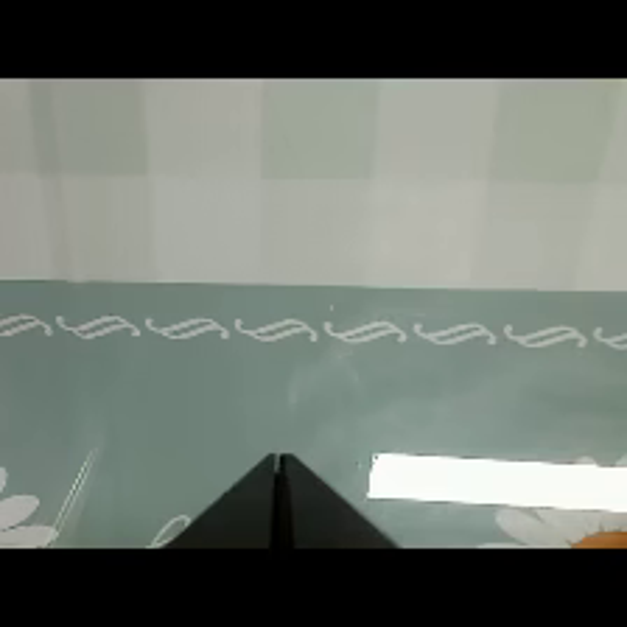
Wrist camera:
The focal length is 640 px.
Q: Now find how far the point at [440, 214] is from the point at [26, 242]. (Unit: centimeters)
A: Looks like 16.3cm.
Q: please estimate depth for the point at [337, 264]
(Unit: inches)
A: Estimated at 10.2in.
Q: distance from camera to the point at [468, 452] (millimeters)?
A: Approximately 295mm.
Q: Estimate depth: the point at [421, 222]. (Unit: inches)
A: About 9.8in.
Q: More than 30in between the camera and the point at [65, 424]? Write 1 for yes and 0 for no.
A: 0
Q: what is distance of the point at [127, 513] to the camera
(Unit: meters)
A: It's roughly 0.312m from the lens.
